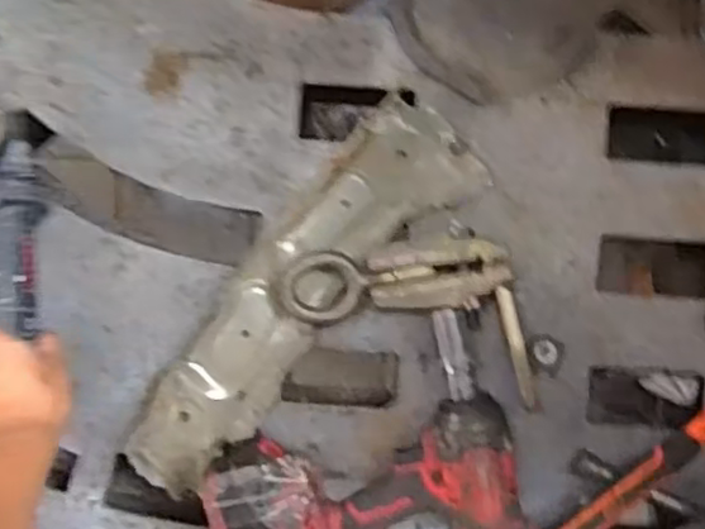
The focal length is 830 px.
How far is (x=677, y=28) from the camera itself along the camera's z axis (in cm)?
78.5

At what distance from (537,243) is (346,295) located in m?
0.18

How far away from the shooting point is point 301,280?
770mm

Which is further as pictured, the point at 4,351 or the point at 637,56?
the point at 637,56

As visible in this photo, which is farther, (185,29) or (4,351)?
(185,29)

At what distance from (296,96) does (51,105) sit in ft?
0.75

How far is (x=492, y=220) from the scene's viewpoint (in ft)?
2.53

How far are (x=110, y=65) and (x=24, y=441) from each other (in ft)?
1.24

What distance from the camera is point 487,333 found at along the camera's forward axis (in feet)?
2.51

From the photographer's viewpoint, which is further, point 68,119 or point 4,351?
point 68,119

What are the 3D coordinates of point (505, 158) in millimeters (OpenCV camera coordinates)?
(142, -98, 767)

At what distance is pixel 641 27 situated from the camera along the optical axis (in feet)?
2.54

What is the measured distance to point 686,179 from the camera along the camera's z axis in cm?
77.5

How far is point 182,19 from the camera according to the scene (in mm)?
794

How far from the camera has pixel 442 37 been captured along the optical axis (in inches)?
29.49

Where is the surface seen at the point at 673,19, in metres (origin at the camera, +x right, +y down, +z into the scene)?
(0.308, -0.235, 0.785)

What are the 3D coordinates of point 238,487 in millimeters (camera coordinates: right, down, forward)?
(-95, 187, 697)

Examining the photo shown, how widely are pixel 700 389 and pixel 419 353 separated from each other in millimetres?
284

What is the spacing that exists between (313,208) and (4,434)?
12.65 inches

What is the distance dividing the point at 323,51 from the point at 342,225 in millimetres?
166

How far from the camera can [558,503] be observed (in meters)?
0.77
